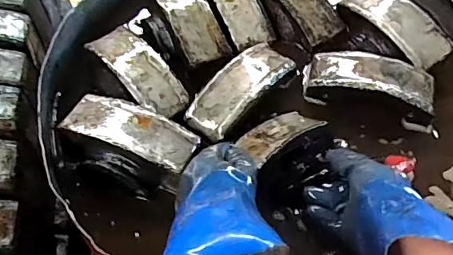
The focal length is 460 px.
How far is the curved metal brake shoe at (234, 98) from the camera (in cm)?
57.5
